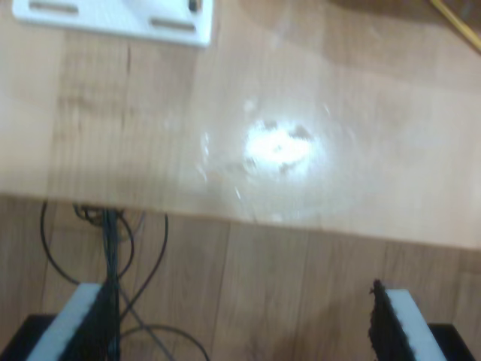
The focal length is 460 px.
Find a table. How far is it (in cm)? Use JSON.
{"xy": [301, 89], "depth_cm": 32.4}
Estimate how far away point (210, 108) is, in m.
0.312
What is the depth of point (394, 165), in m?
0.339
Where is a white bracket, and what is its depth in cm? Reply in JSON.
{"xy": [119, 19], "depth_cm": 29.3}
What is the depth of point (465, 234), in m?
0.351
